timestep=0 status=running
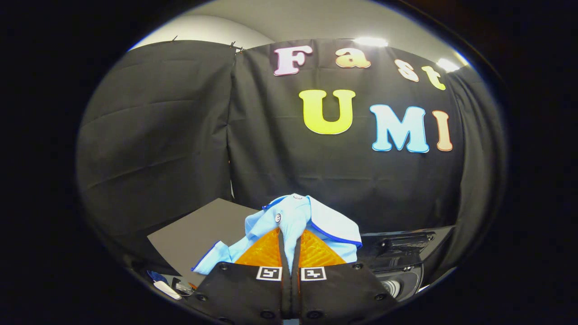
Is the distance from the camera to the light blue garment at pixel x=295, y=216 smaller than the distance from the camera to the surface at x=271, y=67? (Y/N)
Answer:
Y
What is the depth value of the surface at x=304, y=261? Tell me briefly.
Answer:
It's 7.8 centimetres away.
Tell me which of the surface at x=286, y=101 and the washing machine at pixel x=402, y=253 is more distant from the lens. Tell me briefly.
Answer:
That would be the surface at x=286, y=101.
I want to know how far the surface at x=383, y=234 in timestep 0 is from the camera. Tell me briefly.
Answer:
25.0 centimetres.
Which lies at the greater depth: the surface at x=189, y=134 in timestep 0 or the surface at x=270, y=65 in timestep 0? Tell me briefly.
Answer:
The surface at x=270, y=65 in timestep 0 is the farther one.
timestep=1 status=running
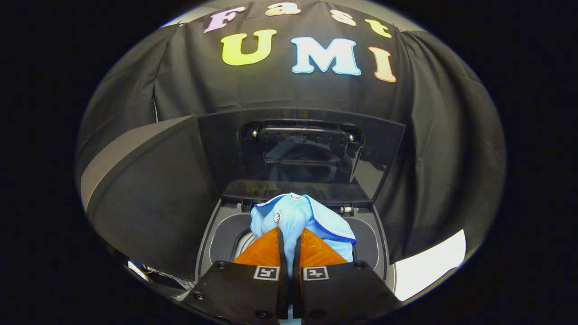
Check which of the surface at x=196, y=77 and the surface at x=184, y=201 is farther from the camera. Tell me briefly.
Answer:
That's the surface at x=196, y=77.
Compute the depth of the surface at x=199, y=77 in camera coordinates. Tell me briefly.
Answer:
Maybe 56.2 centimetres.
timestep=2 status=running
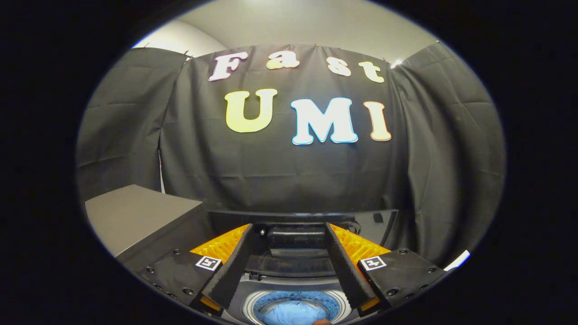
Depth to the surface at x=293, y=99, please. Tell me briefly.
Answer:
Somewhere near 77.3 centimetres.
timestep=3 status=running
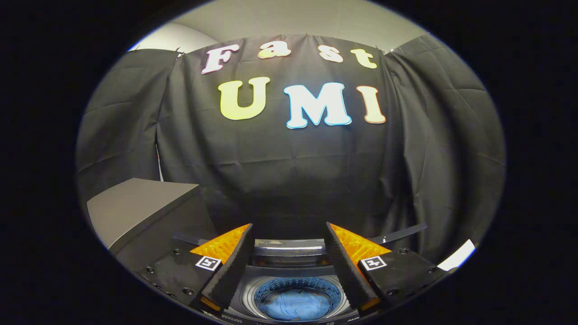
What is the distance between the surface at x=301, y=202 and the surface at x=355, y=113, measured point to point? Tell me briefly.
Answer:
roughly 67.0 centimetres
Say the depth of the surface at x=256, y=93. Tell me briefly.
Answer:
About 75.7 centimetres from the camera.
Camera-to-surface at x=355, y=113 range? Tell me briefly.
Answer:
It's 73.5 centimetres away.
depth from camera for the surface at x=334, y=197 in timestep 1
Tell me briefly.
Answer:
Roughly 29.0 centimetres.
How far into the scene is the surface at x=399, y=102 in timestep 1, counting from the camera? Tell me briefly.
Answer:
Around 60.9 centimetres.
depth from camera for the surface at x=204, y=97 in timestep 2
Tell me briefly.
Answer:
That's 73.5 centimetres.
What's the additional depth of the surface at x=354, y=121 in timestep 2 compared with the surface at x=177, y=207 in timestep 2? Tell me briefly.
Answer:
Approximately 52.9 centimetres.
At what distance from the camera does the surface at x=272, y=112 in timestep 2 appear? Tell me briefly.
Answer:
The depth is 79.0 centimetres.
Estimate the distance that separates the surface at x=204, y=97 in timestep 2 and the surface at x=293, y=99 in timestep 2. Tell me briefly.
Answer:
58.8 centimetres or so.
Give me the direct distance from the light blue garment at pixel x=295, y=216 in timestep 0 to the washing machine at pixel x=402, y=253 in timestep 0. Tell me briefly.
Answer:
They're about 36.1 centimetres apart.
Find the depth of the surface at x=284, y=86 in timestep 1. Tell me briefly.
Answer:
Depth: 63.9 centimetres.
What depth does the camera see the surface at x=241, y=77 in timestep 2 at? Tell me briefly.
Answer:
77.4 centimetres or so.
